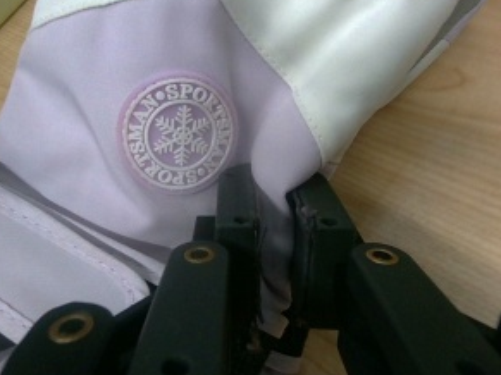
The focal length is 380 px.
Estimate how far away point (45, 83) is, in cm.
9.5
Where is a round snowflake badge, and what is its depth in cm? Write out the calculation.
Location: (178, 136)
Edges: (131, 101), (223, 162)
Size in the image = sqrt((223 - 131)^2 + (162 - 101)^2) = 110 px
Physical size: about 2.7 cm
Depth = focal length * physical size / size in the image = 380 * 2.7 / 110 = 9.3 cm
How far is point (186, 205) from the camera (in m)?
0.101
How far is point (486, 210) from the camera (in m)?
0.125
